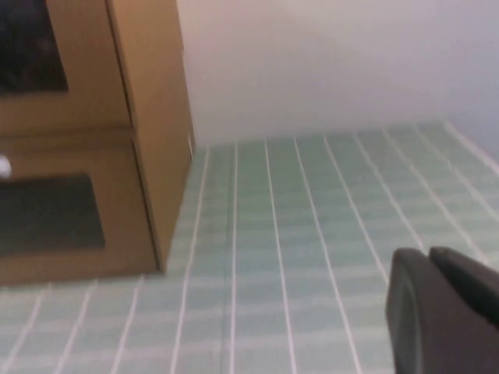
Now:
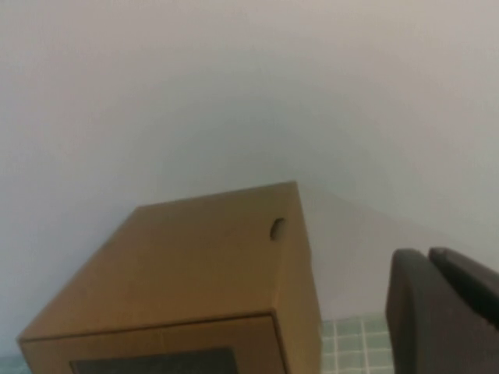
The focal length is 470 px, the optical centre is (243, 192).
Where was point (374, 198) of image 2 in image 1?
out of view
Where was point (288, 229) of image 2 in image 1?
out of view
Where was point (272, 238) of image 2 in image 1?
out of view
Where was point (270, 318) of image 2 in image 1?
out of view
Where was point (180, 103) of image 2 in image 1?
out of view
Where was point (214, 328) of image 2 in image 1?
out of view
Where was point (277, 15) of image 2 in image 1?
out of view
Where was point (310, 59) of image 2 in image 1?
out of view
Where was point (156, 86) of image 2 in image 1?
out of view
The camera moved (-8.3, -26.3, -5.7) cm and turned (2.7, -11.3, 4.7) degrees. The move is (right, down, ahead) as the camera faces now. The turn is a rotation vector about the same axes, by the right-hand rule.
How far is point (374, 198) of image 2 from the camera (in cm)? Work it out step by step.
Same point in image 1: out of view, so can't triangulate
Estimated depth: about 69.6 cm
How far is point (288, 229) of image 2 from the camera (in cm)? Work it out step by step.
Same point in image 1: out of view, so can't triangulate
Estimated depth: about 55.3 cm
